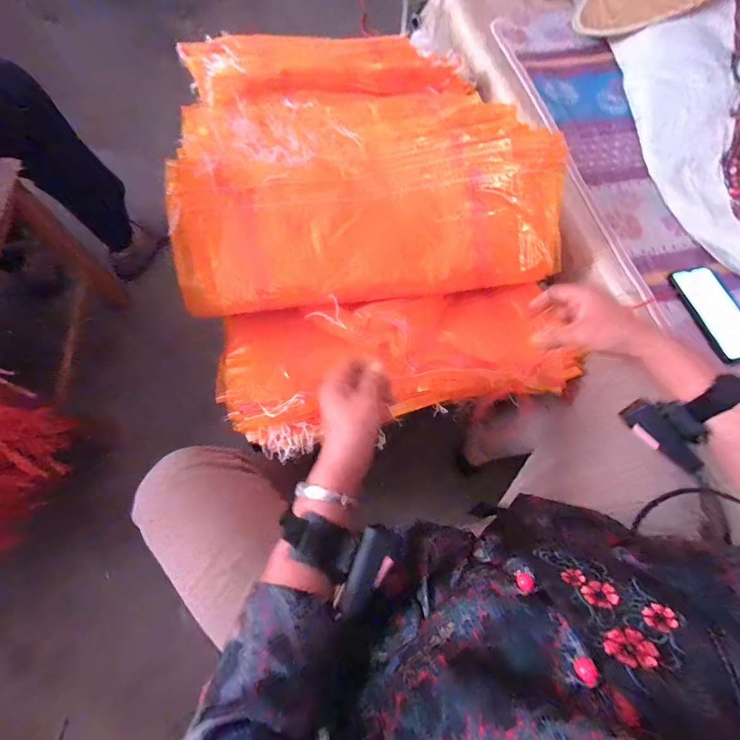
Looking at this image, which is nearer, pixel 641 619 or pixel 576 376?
pixel 641 619

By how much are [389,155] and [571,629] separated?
20.62 inches

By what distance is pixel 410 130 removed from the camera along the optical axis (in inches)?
19.87

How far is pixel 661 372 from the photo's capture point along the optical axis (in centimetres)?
34.5

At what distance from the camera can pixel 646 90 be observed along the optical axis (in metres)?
0.687

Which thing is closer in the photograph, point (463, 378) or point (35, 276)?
point (463, 378)

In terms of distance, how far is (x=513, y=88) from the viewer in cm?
74.1

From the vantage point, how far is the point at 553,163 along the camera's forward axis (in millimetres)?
493

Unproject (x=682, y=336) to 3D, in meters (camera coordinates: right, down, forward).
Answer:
(0.459, -0.049, 0.533)

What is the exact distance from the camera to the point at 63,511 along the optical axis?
24.38 inches

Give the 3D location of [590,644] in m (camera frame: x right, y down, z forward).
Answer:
(0.107, 0.133, 0.177)

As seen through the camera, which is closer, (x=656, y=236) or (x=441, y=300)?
(x=441, y=300)

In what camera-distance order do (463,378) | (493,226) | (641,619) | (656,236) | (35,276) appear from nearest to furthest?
(641,619) → (463,378) → (493,226) → (656,236) → (35,276)

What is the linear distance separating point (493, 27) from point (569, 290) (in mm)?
786

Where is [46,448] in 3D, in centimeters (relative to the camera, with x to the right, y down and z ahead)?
(-54.8, 13.2, 61.6)

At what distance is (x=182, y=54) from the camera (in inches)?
28.95

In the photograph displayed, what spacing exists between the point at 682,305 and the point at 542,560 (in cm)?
53.0

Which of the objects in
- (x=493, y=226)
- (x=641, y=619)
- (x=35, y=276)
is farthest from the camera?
(x=35, y=276)

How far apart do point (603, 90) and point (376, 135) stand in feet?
1.845

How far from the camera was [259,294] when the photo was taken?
49.0cm

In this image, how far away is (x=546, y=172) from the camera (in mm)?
496

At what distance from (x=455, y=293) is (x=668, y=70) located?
633 millimetres

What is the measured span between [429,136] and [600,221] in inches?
13.50
